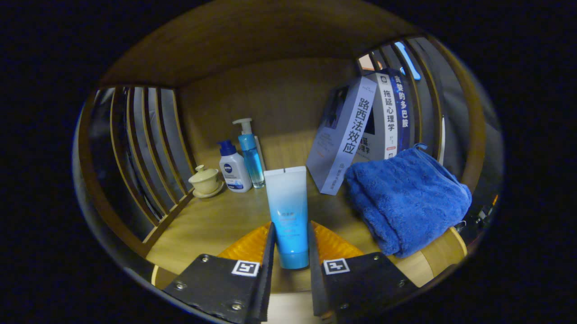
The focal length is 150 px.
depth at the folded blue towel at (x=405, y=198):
13 cm
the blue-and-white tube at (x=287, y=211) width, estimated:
3 cm
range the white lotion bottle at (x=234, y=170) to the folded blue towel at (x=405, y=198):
33 cm
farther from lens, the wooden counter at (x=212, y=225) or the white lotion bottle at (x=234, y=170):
the white lotion bottle
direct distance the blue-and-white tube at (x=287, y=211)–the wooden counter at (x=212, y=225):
20 cm
